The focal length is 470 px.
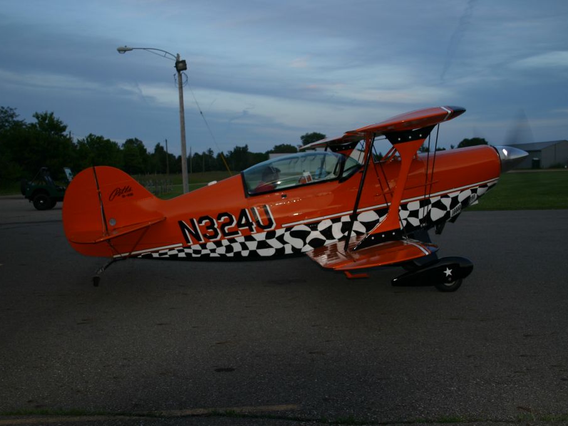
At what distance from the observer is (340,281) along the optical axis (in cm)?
737

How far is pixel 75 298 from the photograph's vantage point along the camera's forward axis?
6.84 meters

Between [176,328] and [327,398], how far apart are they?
2.37 meters

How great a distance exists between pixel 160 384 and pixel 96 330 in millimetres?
1845

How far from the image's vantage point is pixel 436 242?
10.7m

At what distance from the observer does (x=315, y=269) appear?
8362mm

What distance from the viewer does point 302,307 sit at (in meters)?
6.07

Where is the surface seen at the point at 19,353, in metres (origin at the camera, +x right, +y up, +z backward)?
(-2.66, -1.41, -4.72)

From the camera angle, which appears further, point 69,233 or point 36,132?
point 36,132

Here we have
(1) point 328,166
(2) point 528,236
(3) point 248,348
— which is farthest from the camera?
(2) point 528,236

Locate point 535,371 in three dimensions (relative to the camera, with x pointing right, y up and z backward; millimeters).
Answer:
(2109, -1330, -3997)

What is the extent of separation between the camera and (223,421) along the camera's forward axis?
3.32 meters

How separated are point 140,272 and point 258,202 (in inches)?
121

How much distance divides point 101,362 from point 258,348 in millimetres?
1507

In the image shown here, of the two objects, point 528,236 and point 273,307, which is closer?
point 273,307

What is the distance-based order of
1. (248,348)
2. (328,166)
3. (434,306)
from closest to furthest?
1. (248,348)
2. (434,306)
3. (328,166)

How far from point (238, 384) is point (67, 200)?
435 centimetres

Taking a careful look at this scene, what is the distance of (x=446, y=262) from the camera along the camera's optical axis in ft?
20.7

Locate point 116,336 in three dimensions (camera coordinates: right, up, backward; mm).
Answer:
(-1844, -1358, -5161)

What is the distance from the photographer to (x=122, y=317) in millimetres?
5881

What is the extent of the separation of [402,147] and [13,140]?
232ft

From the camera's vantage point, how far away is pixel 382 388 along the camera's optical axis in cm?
376

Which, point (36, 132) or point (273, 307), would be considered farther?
point (36, 132)
